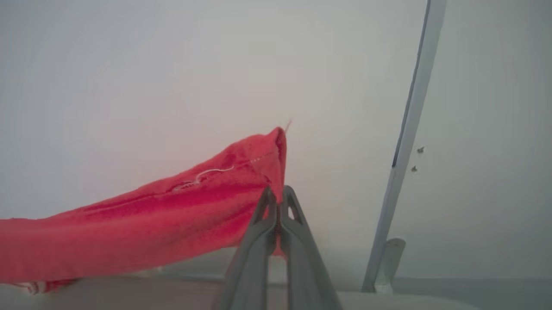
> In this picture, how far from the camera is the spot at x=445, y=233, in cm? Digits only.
40.8
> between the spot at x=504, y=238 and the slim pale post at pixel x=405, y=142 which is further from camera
spot at x=504, y=238
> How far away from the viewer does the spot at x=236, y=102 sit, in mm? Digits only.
268
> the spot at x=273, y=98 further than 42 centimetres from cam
nope
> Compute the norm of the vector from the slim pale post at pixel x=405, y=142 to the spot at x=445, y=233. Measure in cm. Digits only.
24.1
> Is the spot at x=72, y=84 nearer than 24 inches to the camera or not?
yep
